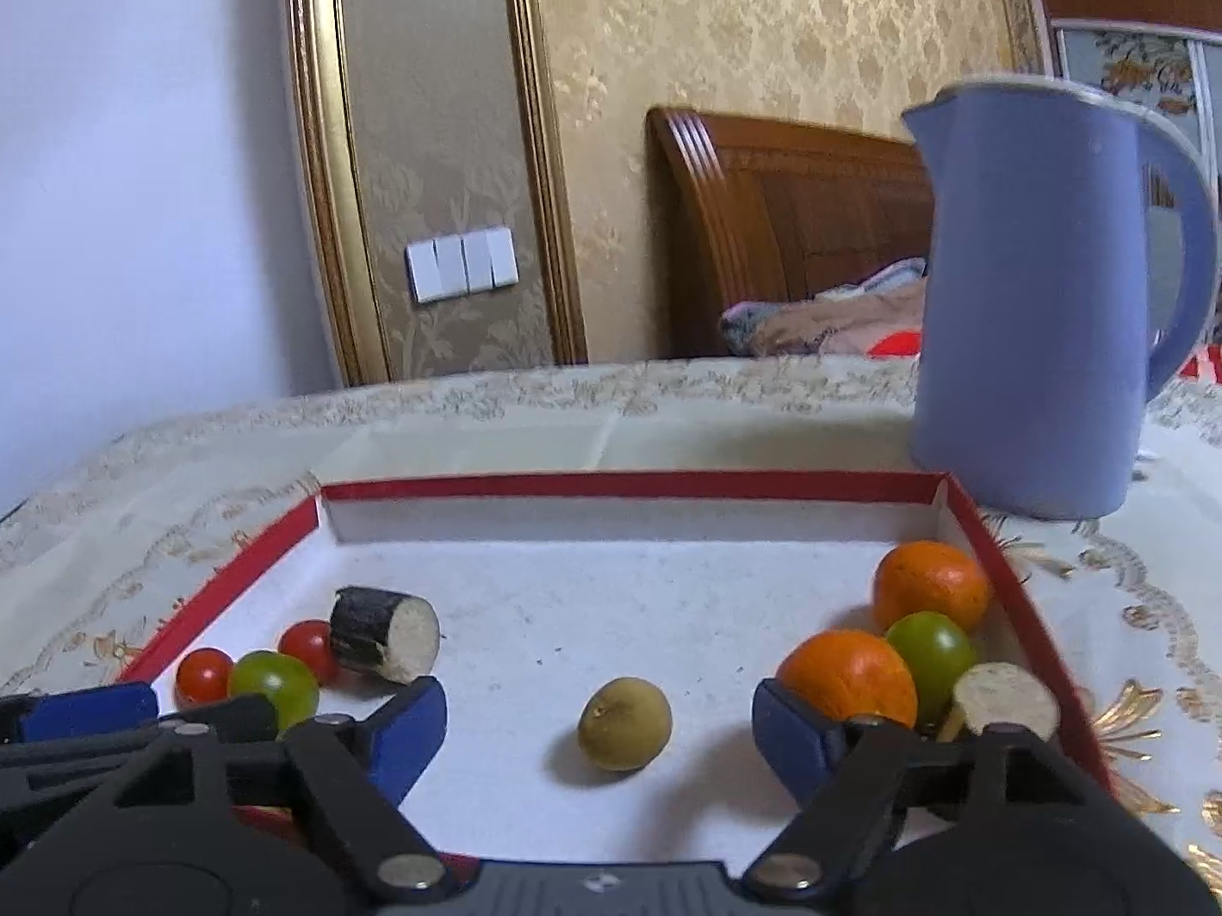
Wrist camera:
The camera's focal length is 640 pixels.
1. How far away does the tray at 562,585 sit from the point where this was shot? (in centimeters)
about 28.0 cm
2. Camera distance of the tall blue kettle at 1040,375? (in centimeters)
about 26.5 cm
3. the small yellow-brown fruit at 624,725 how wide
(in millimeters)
about 29 mm
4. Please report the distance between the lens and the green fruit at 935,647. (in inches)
about 6.8 in
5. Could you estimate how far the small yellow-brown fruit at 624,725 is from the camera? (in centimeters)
about 17.9 cm
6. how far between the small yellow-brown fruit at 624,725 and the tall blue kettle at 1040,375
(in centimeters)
about 27.0 cm
